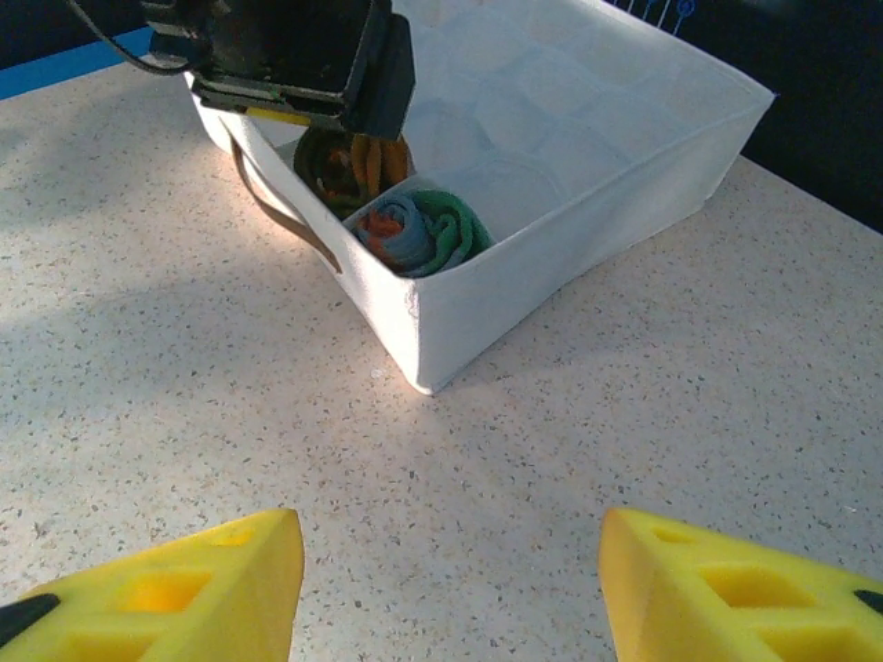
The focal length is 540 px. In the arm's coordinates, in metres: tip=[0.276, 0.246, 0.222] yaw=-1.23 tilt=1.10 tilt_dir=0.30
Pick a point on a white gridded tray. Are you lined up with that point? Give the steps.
White gridded tray: at (551, 275)
Spot straight below the gripper: below the image
Gap right in the image ≈ 0.079 m
Gap up in the image ≈ 0.216 m
Image right, in the arm's axes = (cos(yaw), sin(yaw)) = (cos(-1.23), sin(-1.23)) = (0.334, -0.942)
Image up, in the arm's axes = (-sin(yaw), cos(yaw)) = (0.942, 0.334)
Move = gap right × image right + gap up × image up = 0.079 × (0.334, -0.942) + 0.216 × (0.942, 0.334) = (0.230, -0.002) m
Target = tip + move = (0.276, 0.246) + (0.230, -0.002) = (0.506, 0.244) m
Distance to move = √(0.230² + (-0.002)²) = 0.230 m
Lined up (within 0.02 m)? 0.230 ≥ 0.02, so no
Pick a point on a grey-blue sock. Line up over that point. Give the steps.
Grey-blue sock: at (421, 231)
Spot straight below the gripper: below the image
Gap right in the image ≈ -0.007 m
Gap up in the image ≈ 0.197 m
Image right, in the arm's axes = (cos(yaw), sin(yaw)) = (cos(-1.23), sin(-1.23)) = (0.334, -0.942)
Image up, in the arm's axes = (-sin(yaw), cos(yaw)) = (0.942, 0.334)
Move = gap right × image right + gap up × image up = -0.007 × (0.334, -0.942) + 0.197 × (0.942, 0.334) = (0.183, 0.072) m
Target = tip + move = (0.276, 0.246) + (0.183, 0.072) = (0.459, 0.318) m
Distance to move = √(0.183² + 0.072²) = 0.197 m
Lined up before the move (within 0.02 m)? 0.197 ≥ 0.02, so no
